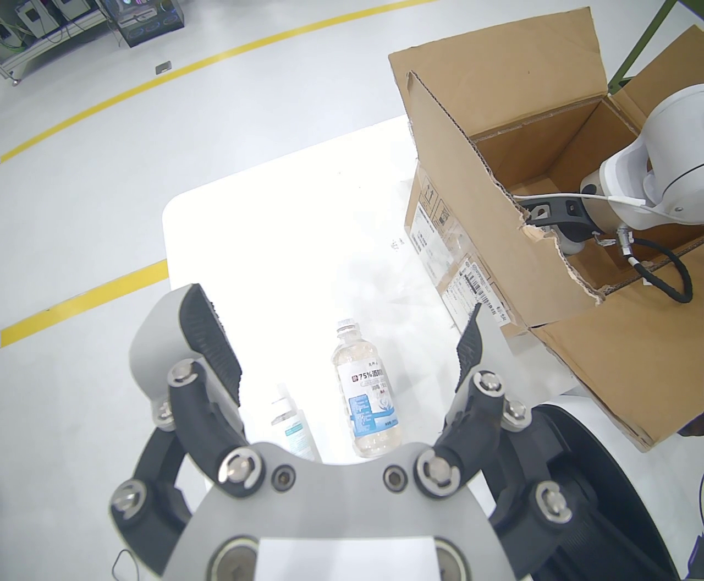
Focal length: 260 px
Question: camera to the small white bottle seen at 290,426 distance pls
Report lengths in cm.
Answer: 35.4 cm

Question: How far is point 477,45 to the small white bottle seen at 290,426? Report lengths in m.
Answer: 0.545 m

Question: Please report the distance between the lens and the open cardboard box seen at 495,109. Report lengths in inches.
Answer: 12.5 in

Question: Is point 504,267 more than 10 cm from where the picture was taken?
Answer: Yes

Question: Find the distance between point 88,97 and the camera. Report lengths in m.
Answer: 1.822 m

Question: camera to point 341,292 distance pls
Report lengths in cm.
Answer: 44.5 cm

